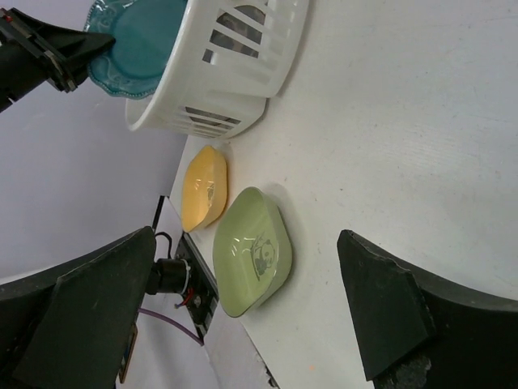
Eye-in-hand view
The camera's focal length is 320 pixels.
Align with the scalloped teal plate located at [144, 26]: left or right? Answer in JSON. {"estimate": "left"}
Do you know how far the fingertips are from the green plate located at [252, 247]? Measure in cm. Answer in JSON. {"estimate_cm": 29.0}
